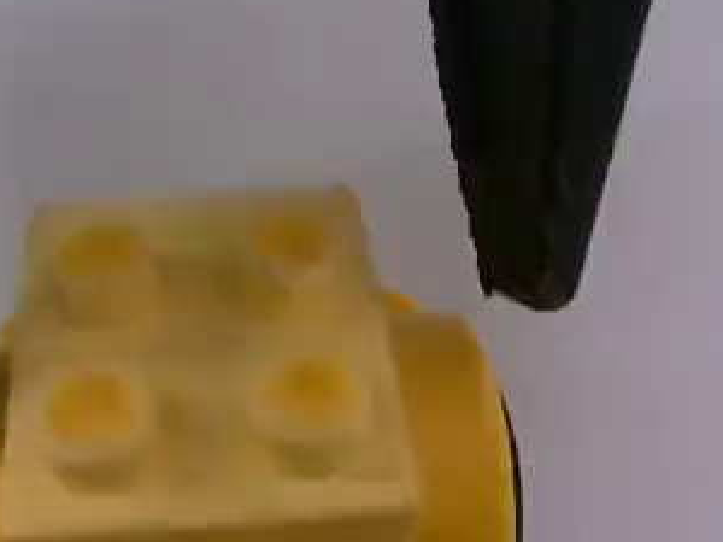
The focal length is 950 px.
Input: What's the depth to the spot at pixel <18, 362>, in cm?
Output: The camera is 7.8 centimetres from the spot at pixel <18, 362>.
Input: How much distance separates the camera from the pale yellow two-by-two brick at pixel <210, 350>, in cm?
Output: It's about 8.0 centimetres away.
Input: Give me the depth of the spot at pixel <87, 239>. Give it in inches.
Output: The spot at pixel <87, 239> sits about 3.4 inches away.
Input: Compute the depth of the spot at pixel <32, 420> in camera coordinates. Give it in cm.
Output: 7.4 centimetres, roughly.
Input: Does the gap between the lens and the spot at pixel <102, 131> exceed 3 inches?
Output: Yep.
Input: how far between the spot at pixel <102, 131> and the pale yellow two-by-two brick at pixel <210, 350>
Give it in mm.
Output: Best guess: 84 millimetres.
